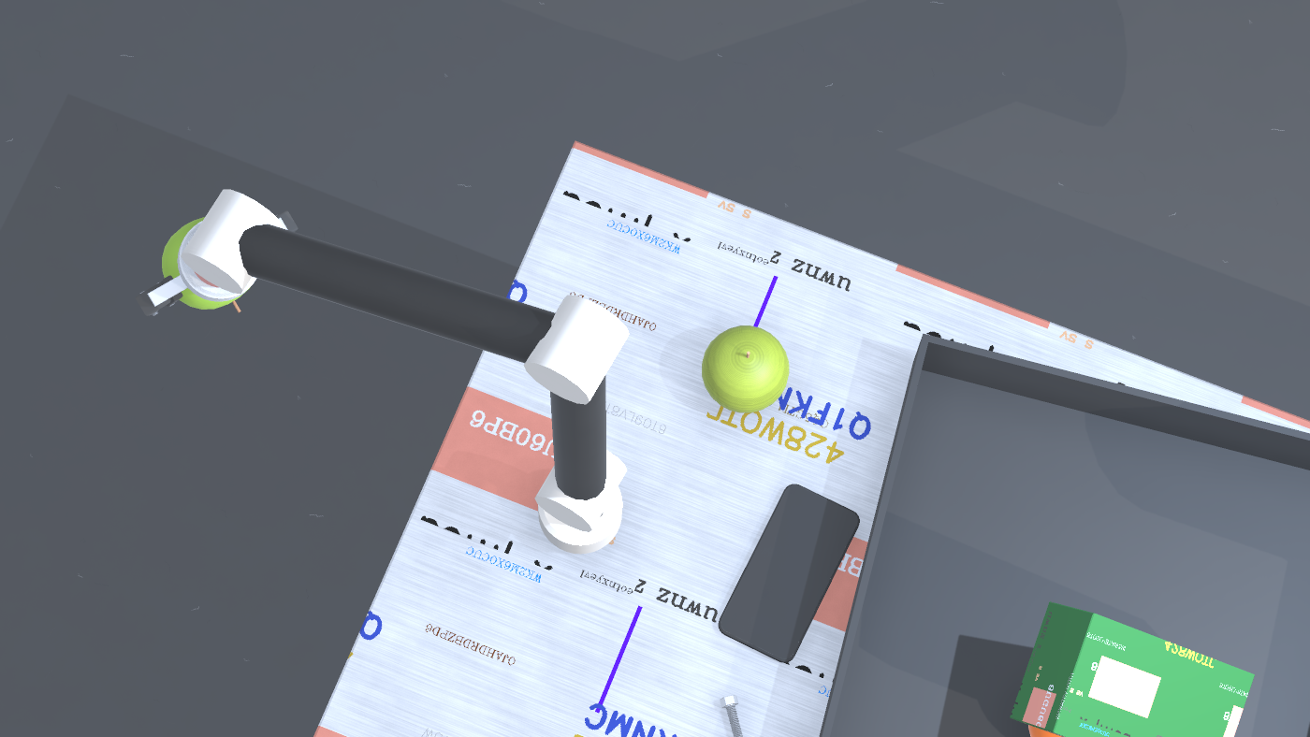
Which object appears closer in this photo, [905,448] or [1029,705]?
[1029,705]

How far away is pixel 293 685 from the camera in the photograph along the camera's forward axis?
323.4 centimetres

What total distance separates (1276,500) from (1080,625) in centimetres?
29.1

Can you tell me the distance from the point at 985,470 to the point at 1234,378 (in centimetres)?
81.5

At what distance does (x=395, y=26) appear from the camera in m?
3.464

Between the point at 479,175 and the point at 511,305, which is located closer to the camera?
the point at 511,305

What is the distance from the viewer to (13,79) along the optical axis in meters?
3.431

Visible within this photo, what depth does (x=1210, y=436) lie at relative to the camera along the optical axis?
2624 millimetres

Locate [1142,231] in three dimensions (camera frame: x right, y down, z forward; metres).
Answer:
(0.528, -0.148, 3.416)

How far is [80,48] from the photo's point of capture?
3.445 meters

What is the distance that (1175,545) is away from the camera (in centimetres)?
261.6

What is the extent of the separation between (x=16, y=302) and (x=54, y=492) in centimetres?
21.5

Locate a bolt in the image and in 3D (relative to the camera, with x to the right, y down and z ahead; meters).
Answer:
(732, 714), at (0.062, 0.280, 2.555)

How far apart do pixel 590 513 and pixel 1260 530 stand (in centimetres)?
56.7

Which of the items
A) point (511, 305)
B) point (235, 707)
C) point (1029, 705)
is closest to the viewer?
point (511, 305)

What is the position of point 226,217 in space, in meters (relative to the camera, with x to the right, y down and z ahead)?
(-0.311, -0.110, 2.293)

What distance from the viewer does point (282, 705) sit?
3.227 meters

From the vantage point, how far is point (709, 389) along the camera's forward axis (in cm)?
260.8
